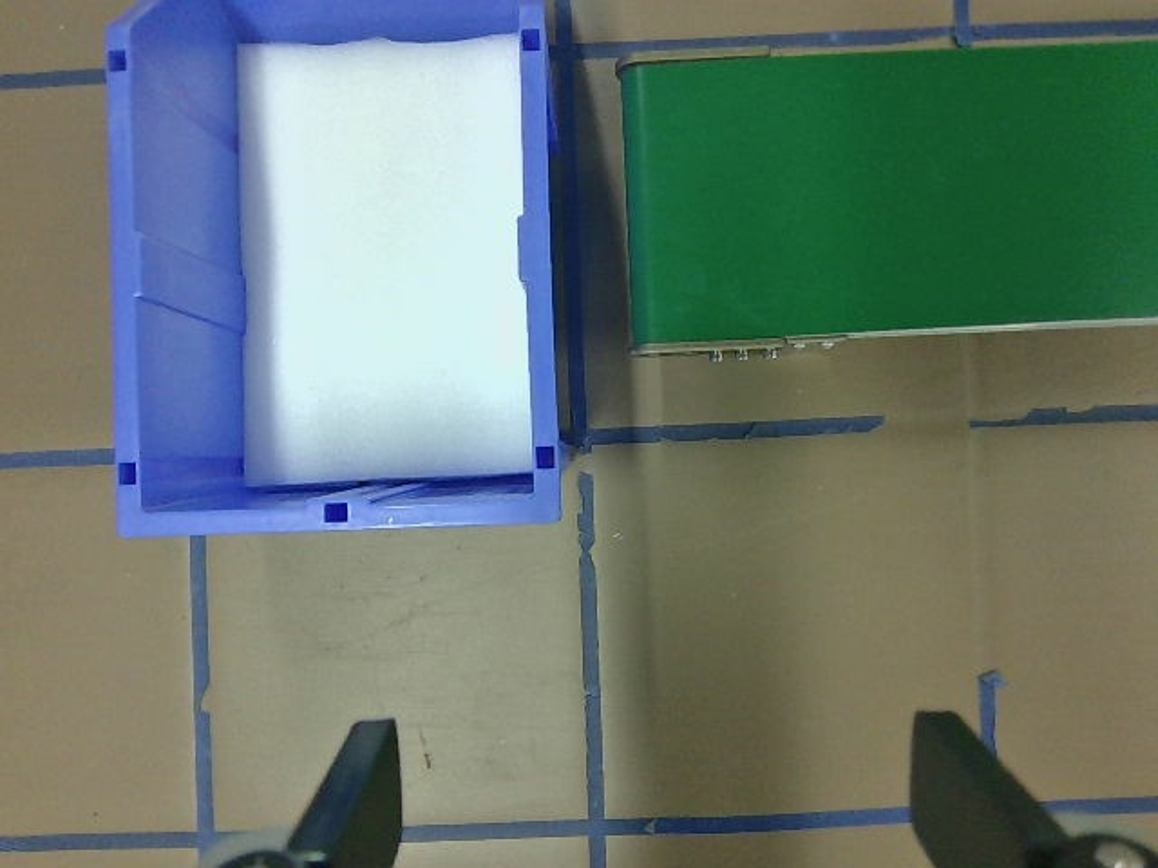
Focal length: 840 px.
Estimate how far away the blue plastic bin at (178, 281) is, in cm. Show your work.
Actual size ≈ 21.1 cm
Edge pixels: (114, 269), (549, 257)
Size in the image = √((549 - 114)² + (269 - 257)²) = 435 px
Depth = focal length × actual size / size in the image = 840 × 21.1 / 435 = 40.7 cm
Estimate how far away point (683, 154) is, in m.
0.45
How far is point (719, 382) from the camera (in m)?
0.52
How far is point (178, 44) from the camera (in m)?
0.45
